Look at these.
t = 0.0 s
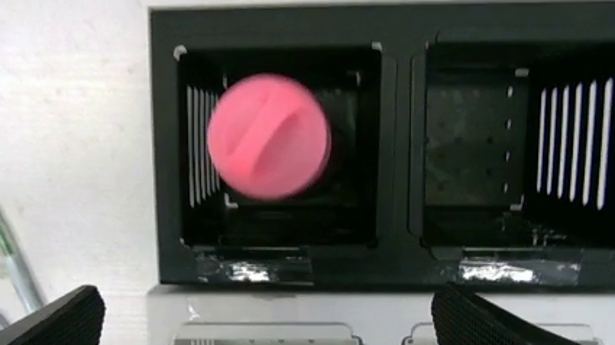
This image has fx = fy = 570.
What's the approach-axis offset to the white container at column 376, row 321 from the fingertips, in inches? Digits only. 1.1
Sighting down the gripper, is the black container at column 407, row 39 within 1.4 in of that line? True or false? false
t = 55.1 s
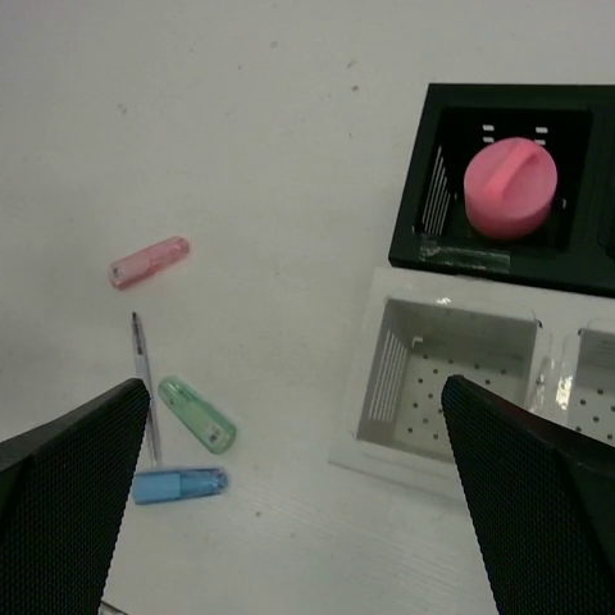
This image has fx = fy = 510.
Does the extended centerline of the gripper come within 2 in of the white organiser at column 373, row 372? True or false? false
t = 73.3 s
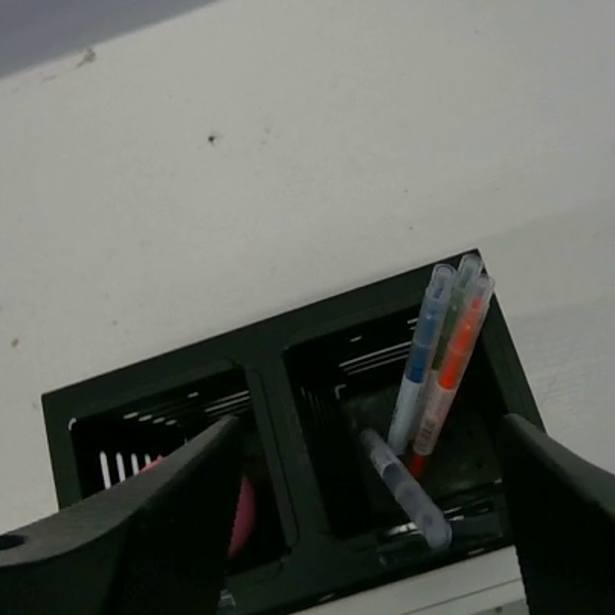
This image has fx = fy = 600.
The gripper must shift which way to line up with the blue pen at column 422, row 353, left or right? right
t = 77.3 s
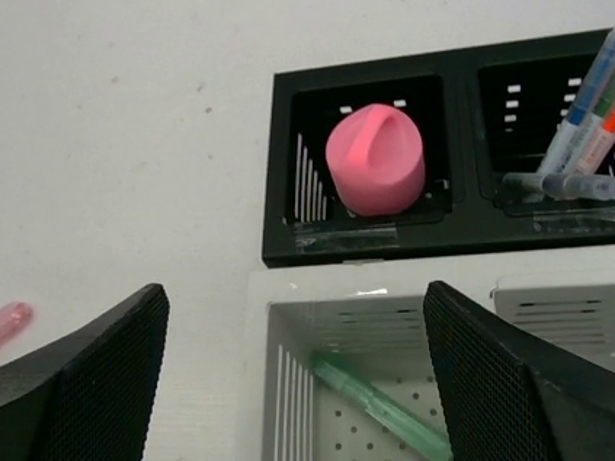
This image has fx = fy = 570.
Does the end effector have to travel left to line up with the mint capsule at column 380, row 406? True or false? false
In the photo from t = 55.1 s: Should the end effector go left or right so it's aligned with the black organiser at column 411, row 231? right
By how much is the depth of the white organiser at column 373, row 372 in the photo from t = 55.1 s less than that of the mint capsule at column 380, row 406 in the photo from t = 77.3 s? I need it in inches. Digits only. 1.7
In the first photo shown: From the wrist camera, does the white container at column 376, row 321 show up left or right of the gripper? right
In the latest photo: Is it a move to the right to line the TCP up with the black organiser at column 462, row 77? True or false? true
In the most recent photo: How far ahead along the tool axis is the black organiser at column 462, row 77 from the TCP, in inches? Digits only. 5.6
